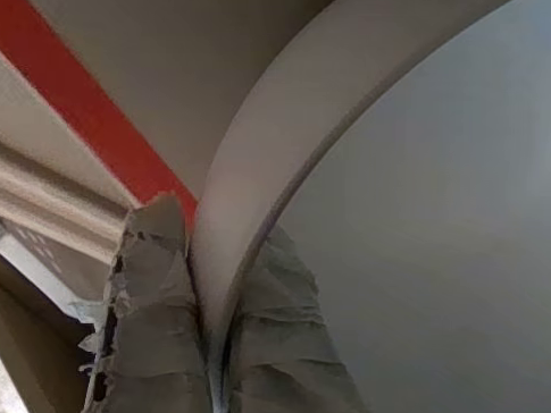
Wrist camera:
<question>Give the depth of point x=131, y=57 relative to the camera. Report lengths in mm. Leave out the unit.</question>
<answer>142</answer>
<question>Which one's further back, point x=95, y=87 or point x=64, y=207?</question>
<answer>point x=64, y=207</answer>
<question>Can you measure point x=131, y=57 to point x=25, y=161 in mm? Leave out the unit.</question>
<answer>114</answer>
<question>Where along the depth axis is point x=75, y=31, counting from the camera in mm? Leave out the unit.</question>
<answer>133</answer>
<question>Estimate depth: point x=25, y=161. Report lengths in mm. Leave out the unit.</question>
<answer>241</answer>
